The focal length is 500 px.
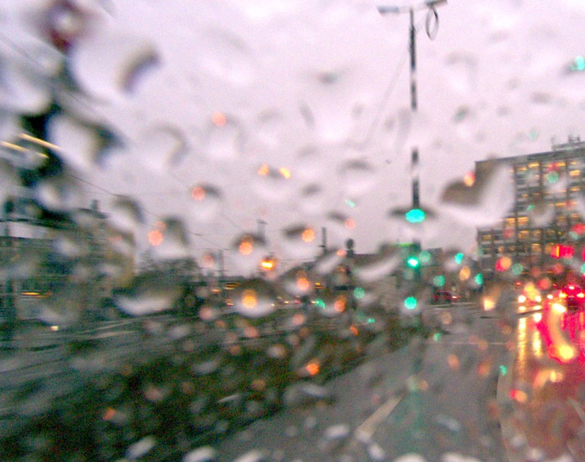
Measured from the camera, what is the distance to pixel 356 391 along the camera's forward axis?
7623mm

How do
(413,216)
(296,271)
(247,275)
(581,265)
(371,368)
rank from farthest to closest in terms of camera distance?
(581,265) → (296,271) → (247,275) → (413,216) → (371,368)

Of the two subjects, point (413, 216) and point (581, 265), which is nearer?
point (413, 216)

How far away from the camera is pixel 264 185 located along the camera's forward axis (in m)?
25.0

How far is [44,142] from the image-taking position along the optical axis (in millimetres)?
5638

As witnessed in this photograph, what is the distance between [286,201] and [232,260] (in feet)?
12.1

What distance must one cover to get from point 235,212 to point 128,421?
19820 millimetres

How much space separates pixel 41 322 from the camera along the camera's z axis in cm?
4330

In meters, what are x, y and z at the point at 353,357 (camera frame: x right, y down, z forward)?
(1.31, 2.63, 10.48)

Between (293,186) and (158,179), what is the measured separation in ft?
63.3

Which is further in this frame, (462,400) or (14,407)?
(462,400)

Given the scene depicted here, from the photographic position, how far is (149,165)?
578 cm

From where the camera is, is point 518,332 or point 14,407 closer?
point 14,407

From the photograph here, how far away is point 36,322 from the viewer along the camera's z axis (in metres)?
43.0

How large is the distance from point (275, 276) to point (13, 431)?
766 inches

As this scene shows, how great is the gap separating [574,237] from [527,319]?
41507 mm

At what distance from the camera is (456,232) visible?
27.2m

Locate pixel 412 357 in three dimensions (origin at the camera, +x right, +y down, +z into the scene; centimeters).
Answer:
(275, 287, 1115)

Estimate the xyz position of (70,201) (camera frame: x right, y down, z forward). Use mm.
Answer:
(-1972, -236, 5502)

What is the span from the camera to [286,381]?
25.0 feet

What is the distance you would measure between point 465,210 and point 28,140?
2423 centimetres

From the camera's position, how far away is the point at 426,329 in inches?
661

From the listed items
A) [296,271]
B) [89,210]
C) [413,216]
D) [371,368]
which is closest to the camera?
[89,210]
